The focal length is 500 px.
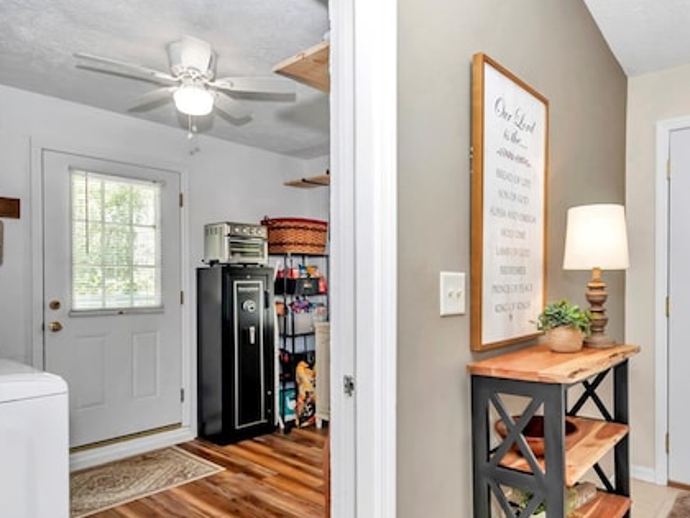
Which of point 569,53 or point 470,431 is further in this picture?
point 569,53

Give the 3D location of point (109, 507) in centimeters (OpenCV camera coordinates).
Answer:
(-128, 137, 283)

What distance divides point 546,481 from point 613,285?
184 cm

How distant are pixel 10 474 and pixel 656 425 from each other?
309 cm

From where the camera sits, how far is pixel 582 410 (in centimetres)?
244

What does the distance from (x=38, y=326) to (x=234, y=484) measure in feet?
5.33

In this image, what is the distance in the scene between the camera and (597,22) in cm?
248

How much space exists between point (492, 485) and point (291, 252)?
3.18 meters

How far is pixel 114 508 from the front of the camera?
9.21 feet

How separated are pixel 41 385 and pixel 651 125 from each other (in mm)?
3276

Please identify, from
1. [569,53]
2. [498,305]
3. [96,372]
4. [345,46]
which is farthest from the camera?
[96,372]

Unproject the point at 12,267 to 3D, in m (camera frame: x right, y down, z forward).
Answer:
(-2.03, 0.06, 3.33)

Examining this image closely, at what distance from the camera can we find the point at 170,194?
13.2 feet

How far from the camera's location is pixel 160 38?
8.63ft

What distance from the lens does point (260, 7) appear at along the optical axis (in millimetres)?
2322

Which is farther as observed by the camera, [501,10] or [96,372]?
[96,372]

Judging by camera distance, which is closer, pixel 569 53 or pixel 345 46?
pixel 345 46

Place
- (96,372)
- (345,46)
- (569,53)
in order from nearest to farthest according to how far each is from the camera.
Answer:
(345,46), (569,53), (96,372)

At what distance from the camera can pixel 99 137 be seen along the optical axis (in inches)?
146

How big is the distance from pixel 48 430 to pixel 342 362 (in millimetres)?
1009

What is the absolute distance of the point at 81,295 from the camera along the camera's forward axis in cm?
363

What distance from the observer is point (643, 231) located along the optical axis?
2.85 m

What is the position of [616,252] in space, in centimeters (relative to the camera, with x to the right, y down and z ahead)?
(102, -3, 176)
